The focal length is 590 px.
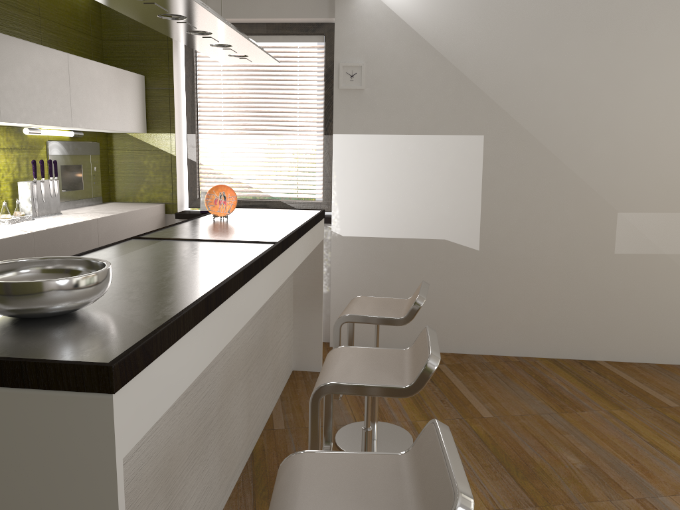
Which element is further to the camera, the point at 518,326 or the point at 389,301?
the point at 518,326

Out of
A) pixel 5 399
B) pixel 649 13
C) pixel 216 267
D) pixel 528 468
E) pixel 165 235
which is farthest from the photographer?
pixel 649 13

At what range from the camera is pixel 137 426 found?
1.17 m

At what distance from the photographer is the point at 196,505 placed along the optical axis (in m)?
2.17

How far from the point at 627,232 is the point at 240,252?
10.4 ft

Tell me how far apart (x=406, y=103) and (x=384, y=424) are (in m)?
2.27

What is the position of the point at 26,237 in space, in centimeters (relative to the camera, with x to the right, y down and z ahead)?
(-157, -9, 295)

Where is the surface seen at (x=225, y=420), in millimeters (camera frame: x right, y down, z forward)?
(-488, 703, 2510)

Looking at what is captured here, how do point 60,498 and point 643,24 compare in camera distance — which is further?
point 643,24

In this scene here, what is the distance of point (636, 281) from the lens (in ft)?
14.1

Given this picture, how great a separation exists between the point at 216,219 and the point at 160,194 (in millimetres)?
1587

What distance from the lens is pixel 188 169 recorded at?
4783 mm

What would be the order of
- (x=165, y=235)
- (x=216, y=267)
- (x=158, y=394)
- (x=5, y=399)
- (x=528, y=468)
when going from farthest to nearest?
(x=528, y=468)
(x=165, y=235)
(x=216, y=267)
(x=158, y=394)
(x=5, y=399)

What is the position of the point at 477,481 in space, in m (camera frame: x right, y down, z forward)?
(0.65, 1.07, 2.77)

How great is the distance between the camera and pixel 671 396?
3.80 meters

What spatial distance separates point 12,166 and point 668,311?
454cm

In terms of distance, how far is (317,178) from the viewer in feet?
15.5

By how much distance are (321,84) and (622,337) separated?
2986 millimetres

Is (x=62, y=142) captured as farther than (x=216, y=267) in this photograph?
Yes

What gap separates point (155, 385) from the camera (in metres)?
1.25

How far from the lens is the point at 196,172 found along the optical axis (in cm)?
478

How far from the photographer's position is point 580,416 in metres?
3.48

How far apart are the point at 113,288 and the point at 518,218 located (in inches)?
131
